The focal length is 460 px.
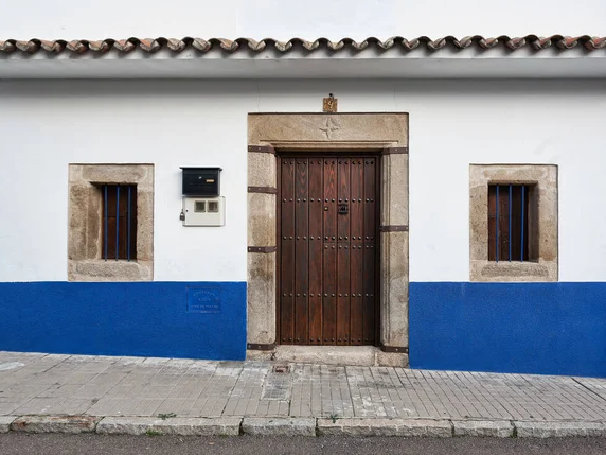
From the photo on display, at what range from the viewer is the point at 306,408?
3.77m

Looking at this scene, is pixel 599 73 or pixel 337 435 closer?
pixel 337 435

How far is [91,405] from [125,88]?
126 inches

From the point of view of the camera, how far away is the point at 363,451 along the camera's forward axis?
3.28 meters

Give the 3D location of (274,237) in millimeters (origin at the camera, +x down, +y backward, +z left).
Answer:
(105, -5046, 308)

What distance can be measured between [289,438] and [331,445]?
32 centimetres

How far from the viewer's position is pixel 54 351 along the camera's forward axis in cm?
502

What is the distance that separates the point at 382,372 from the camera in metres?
4.70

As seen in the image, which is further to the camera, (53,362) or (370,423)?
(53,362)

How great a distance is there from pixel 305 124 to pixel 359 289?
1.90 m

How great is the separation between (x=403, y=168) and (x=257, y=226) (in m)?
1.66

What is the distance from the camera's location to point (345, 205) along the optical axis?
16.7 feet

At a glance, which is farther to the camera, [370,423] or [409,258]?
[409,258]

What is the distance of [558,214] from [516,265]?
2.26 ft

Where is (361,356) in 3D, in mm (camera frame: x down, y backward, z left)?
(1382, -4904, -630)

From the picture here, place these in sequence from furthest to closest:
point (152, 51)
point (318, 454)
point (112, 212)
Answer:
point (112, 212), point (152, 51), point (318, 454)

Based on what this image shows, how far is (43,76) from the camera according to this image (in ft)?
16.1

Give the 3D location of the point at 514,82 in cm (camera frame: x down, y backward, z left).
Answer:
(-153, -481, -223)

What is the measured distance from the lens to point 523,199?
492cm

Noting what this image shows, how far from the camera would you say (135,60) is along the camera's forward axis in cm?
443

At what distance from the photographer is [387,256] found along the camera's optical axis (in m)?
4.90

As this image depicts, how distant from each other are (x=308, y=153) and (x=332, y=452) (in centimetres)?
305

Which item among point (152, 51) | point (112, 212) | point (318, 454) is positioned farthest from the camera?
point (112, 212)
